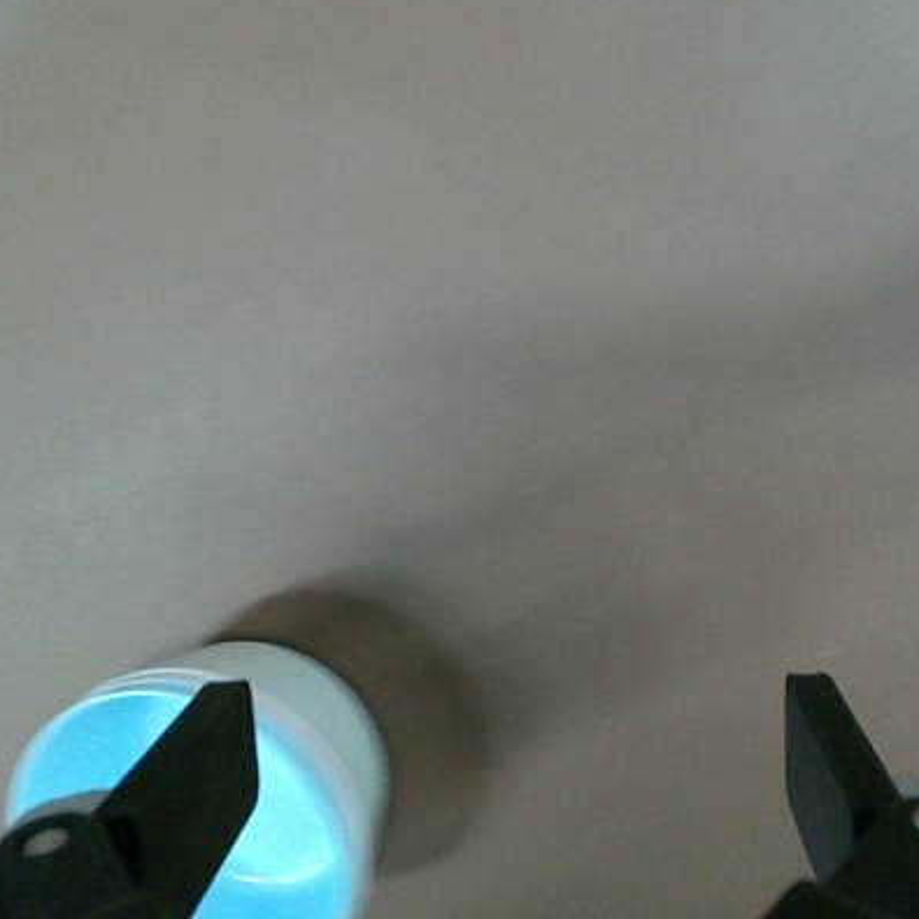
how much to nudge the hand left or right for the bowl at (303, 822) Answer: It comes to 0.075 m to the left.
How far ahead of the fingertips is the bowl at (303, 822), measured along the gripper's pointing direction? Answer: 0.105 m in the pointing direction.
